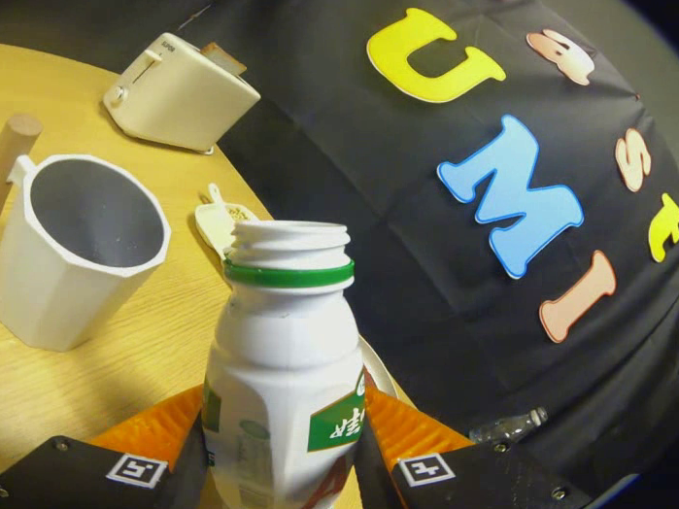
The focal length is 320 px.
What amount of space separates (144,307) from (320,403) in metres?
0.200

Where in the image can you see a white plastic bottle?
(283,385)

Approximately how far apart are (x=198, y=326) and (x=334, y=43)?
833mm

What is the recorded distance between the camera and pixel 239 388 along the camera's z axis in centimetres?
8.1

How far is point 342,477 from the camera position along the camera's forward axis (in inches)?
3.86

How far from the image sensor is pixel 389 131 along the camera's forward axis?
2.262 ft

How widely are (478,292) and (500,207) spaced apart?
0.236 meters

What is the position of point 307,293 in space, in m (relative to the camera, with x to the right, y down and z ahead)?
(-0.008, 0.012, 0.084)

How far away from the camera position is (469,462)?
0.220 ft

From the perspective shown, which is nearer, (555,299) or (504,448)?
(504,448)

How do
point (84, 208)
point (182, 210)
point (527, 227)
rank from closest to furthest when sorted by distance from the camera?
point (84, 208), point (182, 210), point (527, 227)

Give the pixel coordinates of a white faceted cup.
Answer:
(76,249)

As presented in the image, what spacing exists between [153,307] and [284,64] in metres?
0.781

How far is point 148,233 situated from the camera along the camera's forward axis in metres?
0.140

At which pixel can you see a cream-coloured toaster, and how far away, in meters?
(181, 98), 0.356 meters

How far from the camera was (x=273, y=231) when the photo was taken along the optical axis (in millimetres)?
84

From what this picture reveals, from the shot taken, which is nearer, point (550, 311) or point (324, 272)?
point (324, 272)

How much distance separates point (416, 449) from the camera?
3.31 inches

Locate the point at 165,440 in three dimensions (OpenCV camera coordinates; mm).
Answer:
(-54, 72, 77)

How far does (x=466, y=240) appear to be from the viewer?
2.306 ft
